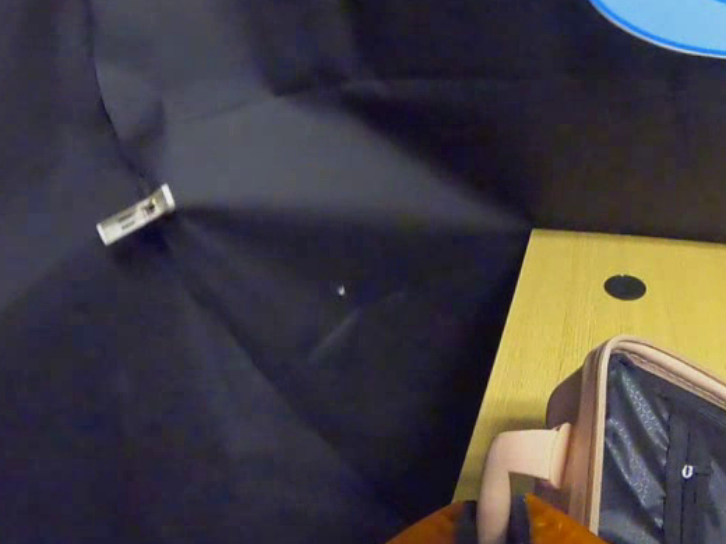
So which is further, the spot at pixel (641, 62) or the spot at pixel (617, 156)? spot at pixel (617, 156)
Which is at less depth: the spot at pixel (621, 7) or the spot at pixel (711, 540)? spot at pixel (711, 540)
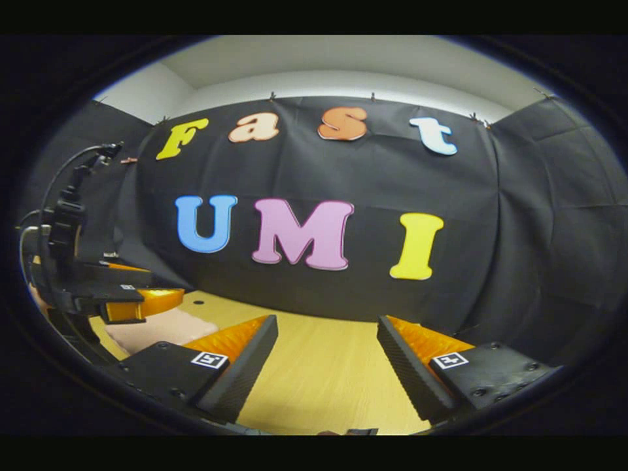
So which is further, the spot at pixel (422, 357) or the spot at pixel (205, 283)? spot at pixel (205, 283)
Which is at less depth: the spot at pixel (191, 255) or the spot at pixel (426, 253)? spot at pixel (426, 253)
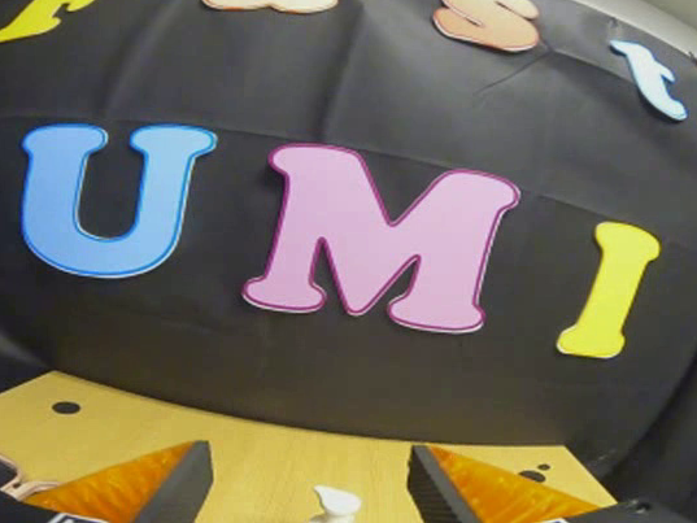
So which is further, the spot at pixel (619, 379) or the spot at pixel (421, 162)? spot at pixel (619, 379)
